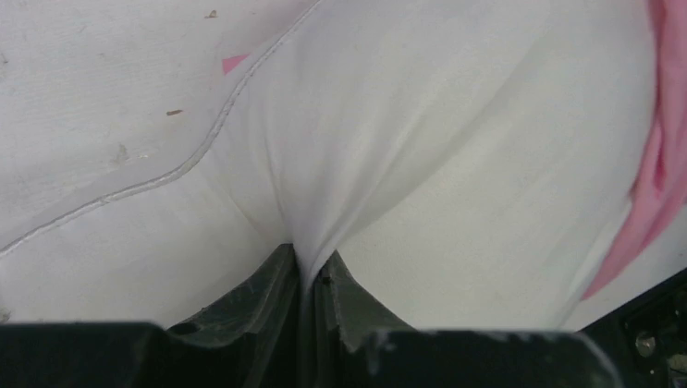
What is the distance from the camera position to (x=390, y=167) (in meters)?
0.173

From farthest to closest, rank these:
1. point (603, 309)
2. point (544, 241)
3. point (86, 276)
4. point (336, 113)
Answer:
point (603, 309) > point (86, 276) > point (544, 241) > point (336, 113)

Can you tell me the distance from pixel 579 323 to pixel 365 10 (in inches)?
17.10

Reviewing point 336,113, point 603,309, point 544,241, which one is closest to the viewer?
point 336,113

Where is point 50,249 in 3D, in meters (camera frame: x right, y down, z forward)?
(-0.208, 0.040, 0.270)

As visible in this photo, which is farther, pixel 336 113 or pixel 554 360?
pixel 336 113

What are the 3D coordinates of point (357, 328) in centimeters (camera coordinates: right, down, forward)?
(0.3, 2.5, 7.4)

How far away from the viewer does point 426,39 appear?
187mm

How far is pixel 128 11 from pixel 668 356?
26.90 inches

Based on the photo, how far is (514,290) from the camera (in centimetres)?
21.3

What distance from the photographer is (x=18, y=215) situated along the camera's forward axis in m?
0.283

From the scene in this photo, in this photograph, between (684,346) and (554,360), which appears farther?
(684,346)

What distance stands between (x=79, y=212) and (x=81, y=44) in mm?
136

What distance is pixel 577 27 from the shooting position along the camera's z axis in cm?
21.6

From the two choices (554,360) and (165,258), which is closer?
(554,360)

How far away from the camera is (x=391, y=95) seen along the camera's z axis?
0.177 meters

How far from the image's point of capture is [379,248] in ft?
0.596

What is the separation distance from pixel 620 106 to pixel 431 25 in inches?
4.92

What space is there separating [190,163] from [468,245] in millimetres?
219

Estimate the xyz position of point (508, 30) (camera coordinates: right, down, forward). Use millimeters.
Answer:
(80, -80, 200)

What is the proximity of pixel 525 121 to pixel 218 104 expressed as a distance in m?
0.231

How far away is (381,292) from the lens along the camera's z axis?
0.596ft

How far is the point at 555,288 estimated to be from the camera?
0.228 metres
